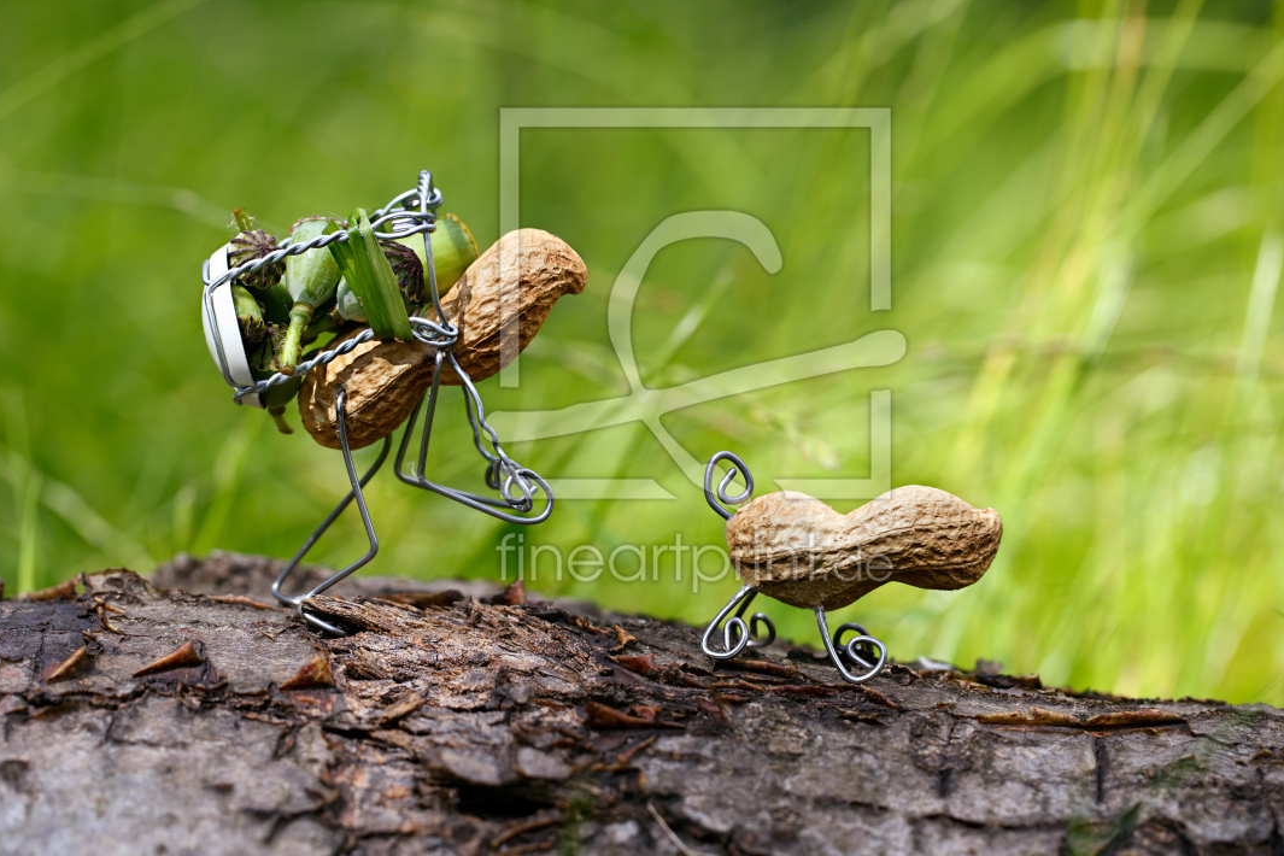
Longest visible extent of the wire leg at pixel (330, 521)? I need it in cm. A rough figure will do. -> 4
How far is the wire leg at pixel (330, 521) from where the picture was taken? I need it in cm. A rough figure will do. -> 23
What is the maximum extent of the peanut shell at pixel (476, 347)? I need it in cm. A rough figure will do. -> 5
